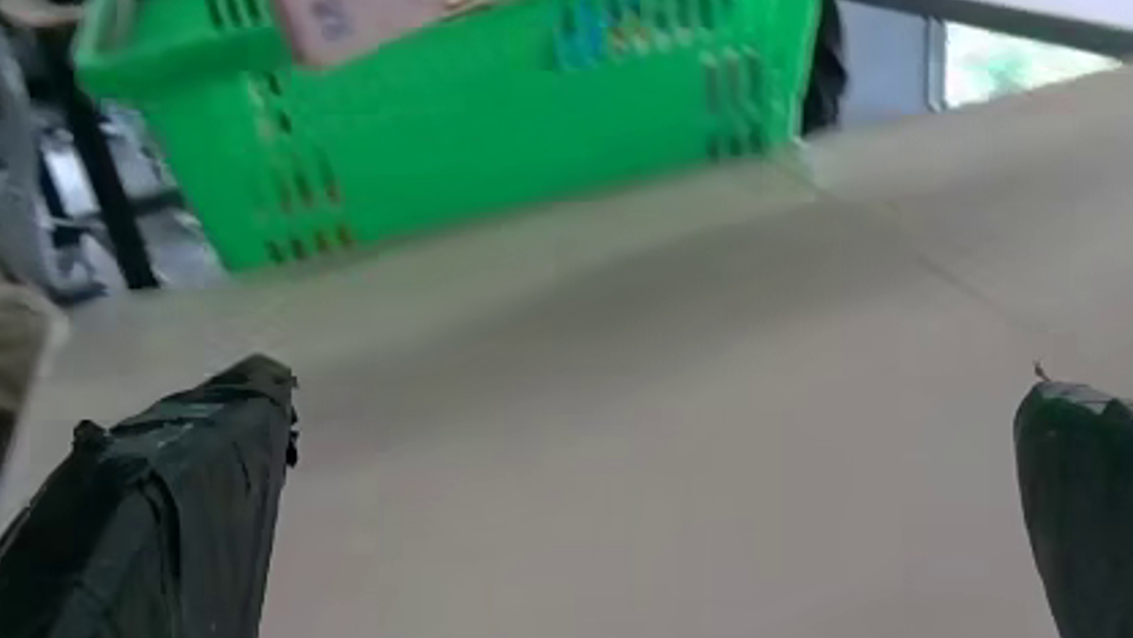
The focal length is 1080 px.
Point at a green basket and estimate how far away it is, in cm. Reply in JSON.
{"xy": [646, 66], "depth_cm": 55.0}
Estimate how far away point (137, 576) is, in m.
0.066
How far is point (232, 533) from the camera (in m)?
0.084
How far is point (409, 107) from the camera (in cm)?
53.1
